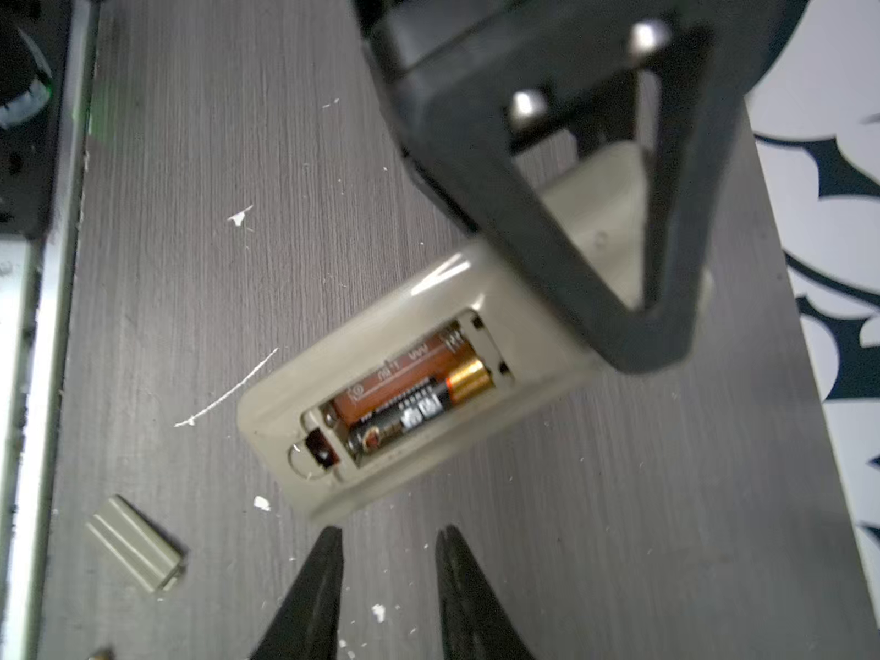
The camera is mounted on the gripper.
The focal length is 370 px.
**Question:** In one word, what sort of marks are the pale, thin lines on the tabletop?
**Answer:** Scratches

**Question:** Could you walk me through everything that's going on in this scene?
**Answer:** A black gripper is holding a beige remote control with its battery compartment open, showing two batteries inside. A small beige cover lies on the worn, grey-brown surface below, and the tips of another dark gripper poke in at the bottom edge. There is a metallic edge on the left and a white area with a dark curvy pattern on the right.

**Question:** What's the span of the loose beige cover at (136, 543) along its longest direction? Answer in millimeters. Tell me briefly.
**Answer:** 60 mm, roughly.

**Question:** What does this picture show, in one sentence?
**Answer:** A black gripper holds a beige remote control with its battery compartment open above a scuffed grey-brown surface.

